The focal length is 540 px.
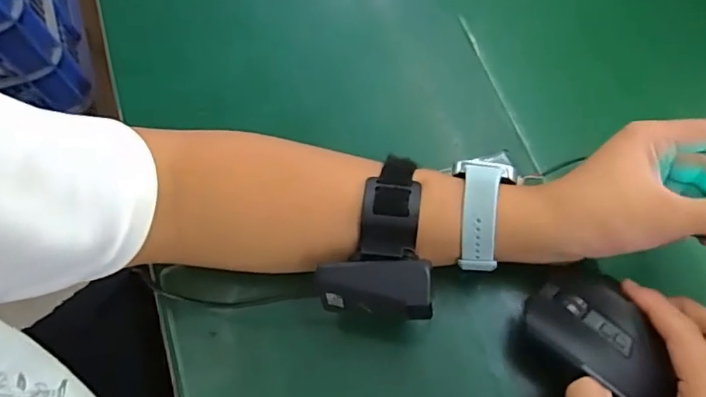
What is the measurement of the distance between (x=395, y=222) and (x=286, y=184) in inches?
2.73

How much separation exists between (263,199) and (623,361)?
230mm

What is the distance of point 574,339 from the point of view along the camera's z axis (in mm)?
304

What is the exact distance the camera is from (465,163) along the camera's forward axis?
33.5 centimetres

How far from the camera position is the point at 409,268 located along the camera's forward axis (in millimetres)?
318

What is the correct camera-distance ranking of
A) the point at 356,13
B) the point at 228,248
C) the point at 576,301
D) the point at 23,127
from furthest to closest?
the point at 356,13
the point at 228,248
the point at 576,301
the point at 23,127

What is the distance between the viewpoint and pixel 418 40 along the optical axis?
0.47 m

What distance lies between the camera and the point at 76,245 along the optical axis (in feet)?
0.94

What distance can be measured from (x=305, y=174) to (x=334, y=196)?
23 mm

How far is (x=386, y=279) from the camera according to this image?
1.041 feet

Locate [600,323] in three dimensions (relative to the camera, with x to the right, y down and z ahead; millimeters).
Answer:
(145, 73, 302)

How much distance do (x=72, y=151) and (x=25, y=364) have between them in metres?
0.11

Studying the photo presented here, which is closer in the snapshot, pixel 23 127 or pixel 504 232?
pixel 23 127

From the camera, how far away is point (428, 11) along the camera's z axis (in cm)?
48.2

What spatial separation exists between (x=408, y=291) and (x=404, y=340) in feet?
0.35

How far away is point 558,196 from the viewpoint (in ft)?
1.04

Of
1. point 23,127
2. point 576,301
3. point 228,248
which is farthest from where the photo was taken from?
point 228,248

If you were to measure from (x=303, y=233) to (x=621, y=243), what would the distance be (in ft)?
0.62

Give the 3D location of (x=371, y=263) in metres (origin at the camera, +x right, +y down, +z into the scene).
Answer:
(0.012, 0.039, 0.324)

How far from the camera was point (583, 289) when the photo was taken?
0.32 metres

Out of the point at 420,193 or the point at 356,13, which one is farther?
the point at 356,13

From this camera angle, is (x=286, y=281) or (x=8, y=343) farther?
(x=286, y=281)

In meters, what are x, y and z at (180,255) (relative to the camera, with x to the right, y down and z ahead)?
(-0.111, 0.037, 0.364)
